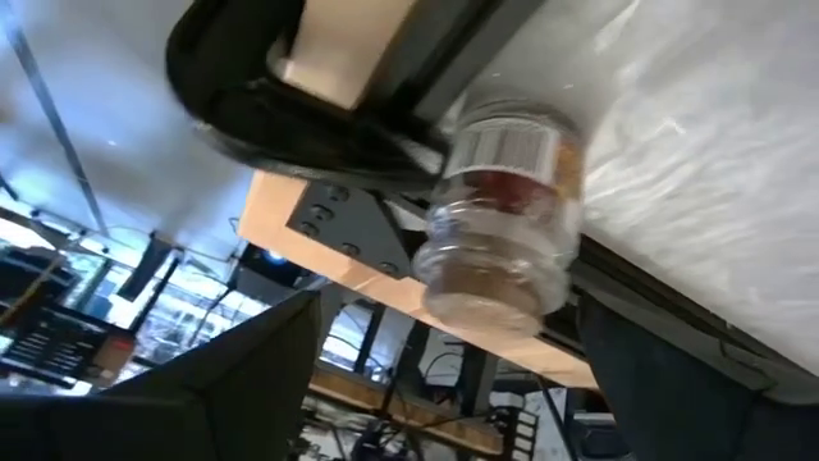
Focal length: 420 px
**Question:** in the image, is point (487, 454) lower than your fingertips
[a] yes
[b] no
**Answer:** [a]

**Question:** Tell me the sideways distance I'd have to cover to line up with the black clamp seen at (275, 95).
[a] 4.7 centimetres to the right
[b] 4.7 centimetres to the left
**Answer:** [b]

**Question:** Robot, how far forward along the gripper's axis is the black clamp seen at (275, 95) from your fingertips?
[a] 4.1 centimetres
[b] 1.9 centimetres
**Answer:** [b]

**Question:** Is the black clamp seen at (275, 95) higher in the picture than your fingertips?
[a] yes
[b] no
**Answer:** [a]

